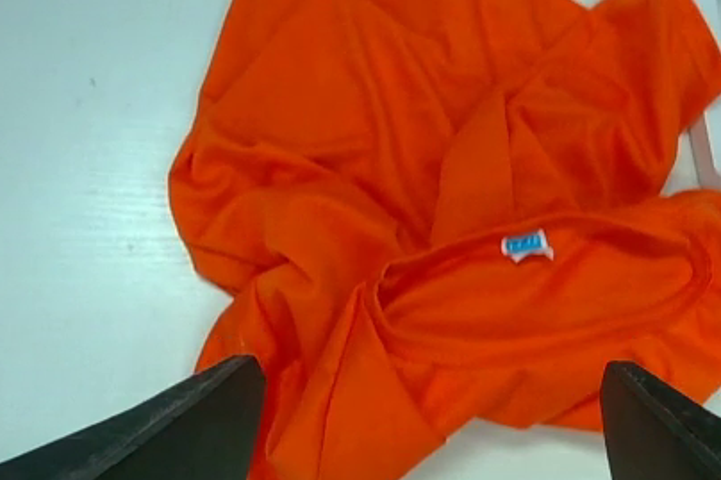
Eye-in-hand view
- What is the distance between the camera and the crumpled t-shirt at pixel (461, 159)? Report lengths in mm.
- Approx. 421 mm
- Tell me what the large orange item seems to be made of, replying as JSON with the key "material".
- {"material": "fabric"}
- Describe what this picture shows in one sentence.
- A crumpled orange garment with a small blue and white tag at its neckline lies on a shiny pale surface, with two dark gripper fingers reaching in from the bottom corners.
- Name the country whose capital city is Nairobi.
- Kenya
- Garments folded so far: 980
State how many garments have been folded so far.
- 980 garments
